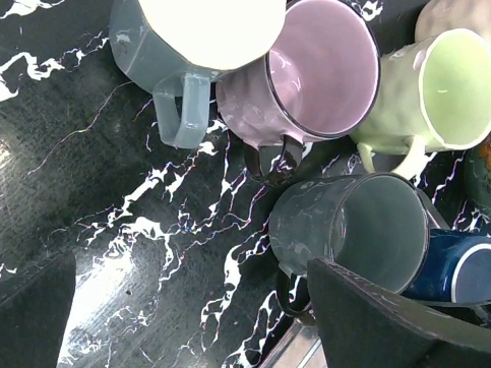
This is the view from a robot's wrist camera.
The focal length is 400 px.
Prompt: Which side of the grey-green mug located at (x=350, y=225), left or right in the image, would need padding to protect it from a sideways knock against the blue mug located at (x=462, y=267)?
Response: right

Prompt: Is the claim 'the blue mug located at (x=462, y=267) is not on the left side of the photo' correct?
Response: yes

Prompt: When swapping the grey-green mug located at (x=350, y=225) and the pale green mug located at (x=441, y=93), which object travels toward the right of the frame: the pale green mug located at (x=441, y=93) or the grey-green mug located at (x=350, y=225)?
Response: the grey-green mug

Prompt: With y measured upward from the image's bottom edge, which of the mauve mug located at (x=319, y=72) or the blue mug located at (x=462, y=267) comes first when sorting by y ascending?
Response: the blue mug

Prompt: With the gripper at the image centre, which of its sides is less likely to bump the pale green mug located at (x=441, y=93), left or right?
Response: left

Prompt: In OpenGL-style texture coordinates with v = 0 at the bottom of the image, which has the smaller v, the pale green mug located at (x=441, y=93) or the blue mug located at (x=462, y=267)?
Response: the blue mug

